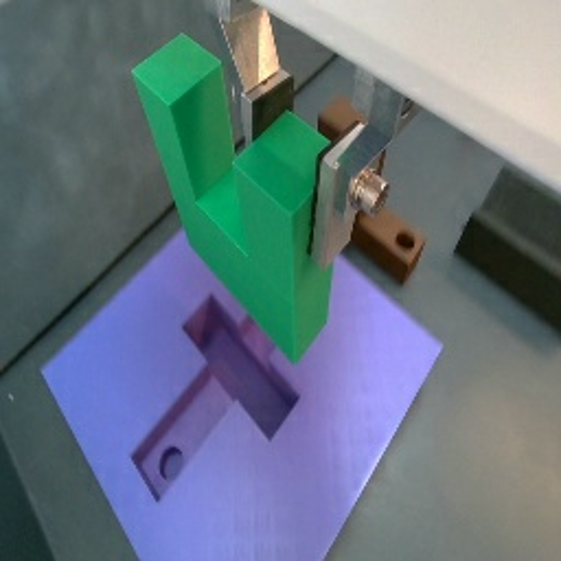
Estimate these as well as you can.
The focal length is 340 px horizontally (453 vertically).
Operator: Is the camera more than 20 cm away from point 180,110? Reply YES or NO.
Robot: NO.
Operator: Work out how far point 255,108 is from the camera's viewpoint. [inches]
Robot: 5.2 in, roughly.
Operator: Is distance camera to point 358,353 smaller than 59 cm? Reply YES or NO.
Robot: YES.
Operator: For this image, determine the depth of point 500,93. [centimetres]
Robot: Estimated at 6.0 cm.
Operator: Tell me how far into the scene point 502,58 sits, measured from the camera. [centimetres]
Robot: Approximately 5.8 cm.
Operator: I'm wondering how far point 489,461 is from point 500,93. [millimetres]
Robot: About 295 mm apart.
